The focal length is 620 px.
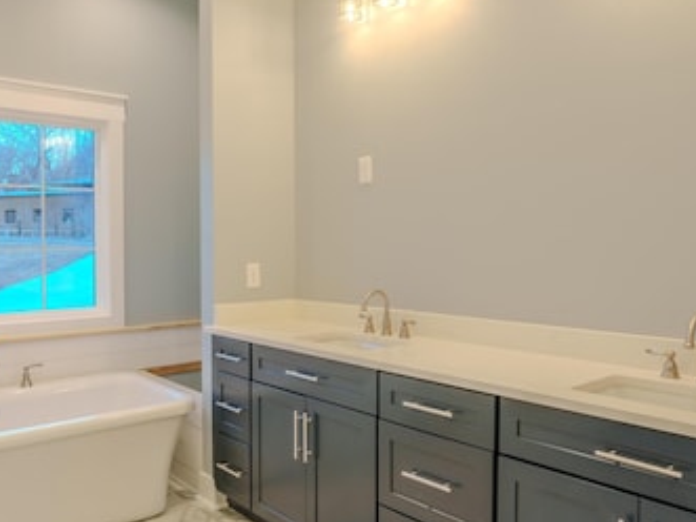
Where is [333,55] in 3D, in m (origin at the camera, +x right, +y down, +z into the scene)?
(-0.08, -1.00, 2.99)

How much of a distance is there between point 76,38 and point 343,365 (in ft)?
8.20

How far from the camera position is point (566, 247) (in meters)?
2.21

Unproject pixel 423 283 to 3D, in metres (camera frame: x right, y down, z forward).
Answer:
(0.31, 0.09, 2.66)

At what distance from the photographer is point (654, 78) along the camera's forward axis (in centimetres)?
201

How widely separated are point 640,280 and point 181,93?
9.37 feet

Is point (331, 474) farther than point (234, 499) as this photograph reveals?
No

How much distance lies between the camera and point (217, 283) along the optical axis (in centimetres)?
294

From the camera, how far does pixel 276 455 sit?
8.36 feet

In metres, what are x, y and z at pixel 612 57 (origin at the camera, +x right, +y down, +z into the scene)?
(0.85, -0.66, 2.10)

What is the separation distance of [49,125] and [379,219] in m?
2.00

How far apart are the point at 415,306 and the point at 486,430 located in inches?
36.6

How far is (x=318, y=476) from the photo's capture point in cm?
237

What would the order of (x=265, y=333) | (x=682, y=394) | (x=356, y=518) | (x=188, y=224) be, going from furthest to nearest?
(x=188, y=224) > (x=265, y=333) > (x=356, y=518) > (x=682, y=394)

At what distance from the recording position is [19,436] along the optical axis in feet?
7.57

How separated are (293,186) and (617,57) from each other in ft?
5.38

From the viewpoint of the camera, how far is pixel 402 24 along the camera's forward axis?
2706 millimetres

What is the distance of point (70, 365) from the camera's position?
334 cm

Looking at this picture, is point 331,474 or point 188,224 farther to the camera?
point 188,224

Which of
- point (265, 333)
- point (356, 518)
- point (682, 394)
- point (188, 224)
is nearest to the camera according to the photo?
point (682, 394)

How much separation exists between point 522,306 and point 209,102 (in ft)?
5.53

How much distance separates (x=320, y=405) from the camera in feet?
7.68

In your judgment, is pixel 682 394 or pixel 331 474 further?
pixel 331 474
